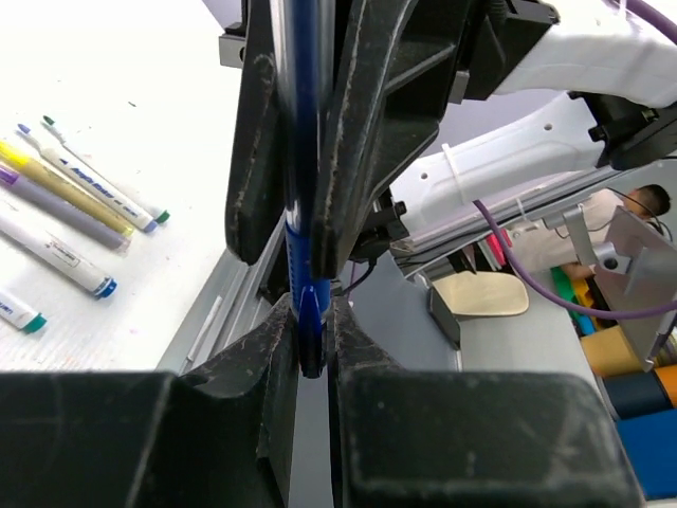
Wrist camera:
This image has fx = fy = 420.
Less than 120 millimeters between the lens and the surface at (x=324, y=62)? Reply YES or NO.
YES.
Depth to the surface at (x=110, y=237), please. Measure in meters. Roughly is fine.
Seen from the camera, the surface at (x=110, y=237) lies at a depth of 0.30 meters.
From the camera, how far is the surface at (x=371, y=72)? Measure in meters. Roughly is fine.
The surface at (x=371, y=72) lies at roughly 0.07 meters from the camera.
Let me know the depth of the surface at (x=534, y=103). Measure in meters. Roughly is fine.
The z-distance from the camera to the surface at (x=534, y=103) is 0.64 meters.
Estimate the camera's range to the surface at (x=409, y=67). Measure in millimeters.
The camera sees the surface at (x=409, y=67) at a depth of 95 millimeters.
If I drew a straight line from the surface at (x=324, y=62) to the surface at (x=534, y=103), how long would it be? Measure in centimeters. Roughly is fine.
A string stretched from the surface at (x=324, y=62) to the surface at (x=534, y=103) would measure 69 centimeters.
